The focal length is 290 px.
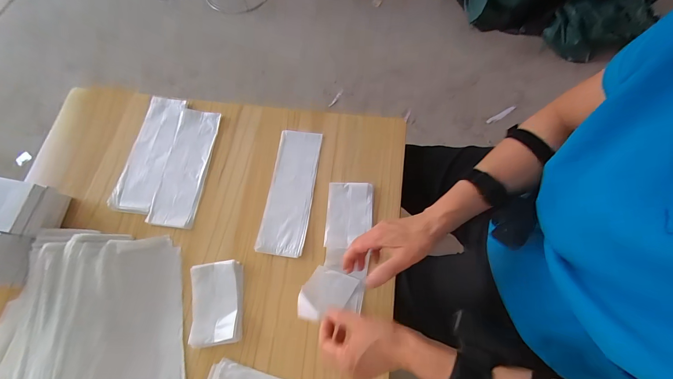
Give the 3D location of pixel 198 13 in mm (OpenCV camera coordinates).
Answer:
(-615, -783, 1283)

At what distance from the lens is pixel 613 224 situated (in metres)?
0.257

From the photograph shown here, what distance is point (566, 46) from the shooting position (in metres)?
1.100

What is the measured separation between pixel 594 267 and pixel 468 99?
3.198ft

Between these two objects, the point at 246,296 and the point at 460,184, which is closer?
the point at 460,184

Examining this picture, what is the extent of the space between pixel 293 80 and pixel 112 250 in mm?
878

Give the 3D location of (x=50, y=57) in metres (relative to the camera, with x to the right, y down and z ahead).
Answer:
(-1.328, -0.613, 1.335)

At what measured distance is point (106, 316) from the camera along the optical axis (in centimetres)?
45.0

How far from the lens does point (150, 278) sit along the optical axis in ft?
1.615

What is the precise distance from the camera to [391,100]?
1.191 meters

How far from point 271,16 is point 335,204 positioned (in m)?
1.174

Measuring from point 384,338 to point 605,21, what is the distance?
4.489 feet

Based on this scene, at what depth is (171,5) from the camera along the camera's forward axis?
1292 millimetres

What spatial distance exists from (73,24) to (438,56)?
5.203 ft

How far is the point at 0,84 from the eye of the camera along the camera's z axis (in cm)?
128.8

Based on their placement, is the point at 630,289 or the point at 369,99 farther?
the point at 369,99

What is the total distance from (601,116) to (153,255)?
0.637 meters

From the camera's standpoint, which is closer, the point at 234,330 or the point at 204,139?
the point at 234,330

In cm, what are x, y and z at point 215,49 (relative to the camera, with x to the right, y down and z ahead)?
(-43.3, -50.4, 103.2)

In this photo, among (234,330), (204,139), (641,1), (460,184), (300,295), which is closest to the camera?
(460,184)

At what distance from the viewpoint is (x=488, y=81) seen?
3.671 ft

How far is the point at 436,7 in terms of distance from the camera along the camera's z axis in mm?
1152

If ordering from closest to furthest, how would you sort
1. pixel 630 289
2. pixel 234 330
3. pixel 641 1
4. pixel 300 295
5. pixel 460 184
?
pixel 630 289 < pixel 460 184 < pixel 300 295 < pixel 234 330 < pixel 641 1
